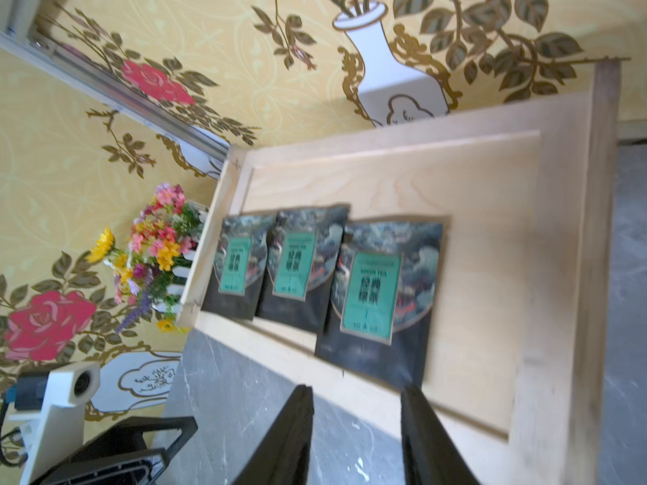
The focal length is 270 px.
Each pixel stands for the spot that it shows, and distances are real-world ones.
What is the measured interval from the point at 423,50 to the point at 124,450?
1.684ft

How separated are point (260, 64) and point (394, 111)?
0.675 ft

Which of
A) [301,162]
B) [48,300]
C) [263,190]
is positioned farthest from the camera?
[48,300]

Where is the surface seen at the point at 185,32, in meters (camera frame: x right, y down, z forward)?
(-0.186, -0.268, 0.396)

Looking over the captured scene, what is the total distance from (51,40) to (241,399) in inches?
25.95

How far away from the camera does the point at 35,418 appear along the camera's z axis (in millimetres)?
264

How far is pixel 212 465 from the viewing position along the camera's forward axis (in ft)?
1.72

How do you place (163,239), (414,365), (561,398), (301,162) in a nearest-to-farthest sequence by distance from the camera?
(561,398), (414,365), (301,162), (163,239)

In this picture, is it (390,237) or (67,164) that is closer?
(390,237)

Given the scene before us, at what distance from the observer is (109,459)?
0.830 ft

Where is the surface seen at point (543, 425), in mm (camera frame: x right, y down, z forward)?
(90, 70, 102)

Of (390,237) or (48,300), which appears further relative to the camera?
(48,300)

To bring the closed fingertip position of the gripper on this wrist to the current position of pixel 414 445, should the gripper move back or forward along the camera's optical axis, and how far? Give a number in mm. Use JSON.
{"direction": "back", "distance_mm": 22}

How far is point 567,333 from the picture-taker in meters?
0.10

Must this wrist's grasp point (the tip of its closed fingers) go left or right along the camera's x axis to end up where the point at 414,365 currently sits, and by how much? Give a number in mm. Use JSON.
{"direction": "right", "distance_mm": 39}

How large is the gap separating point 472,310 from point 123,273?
610 millimetres

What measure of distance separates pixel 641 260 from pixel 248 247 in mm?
381

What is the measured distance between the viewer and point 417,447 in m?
0.07

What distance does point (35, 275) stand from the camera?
0.55m

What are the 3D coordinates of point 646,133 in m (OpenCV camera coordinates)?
(0.352, -0.111, 0.261)

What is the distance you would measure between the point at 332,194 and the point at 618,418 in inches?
12.57

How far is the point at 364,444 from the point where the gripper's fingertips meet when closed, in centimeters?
33.4

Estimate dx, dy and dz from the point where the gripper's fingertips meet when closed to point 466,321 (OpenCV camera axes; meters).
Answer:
(0.063, -0.013, 0.039)

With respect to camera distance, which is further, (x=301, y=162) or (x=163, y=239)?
(x=163, y=239)

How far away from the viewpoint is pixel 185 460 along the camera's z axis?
1.892 ft

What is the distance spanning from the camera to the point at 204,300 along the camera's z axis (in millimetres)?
284

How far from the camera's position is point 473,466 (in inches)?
4.57
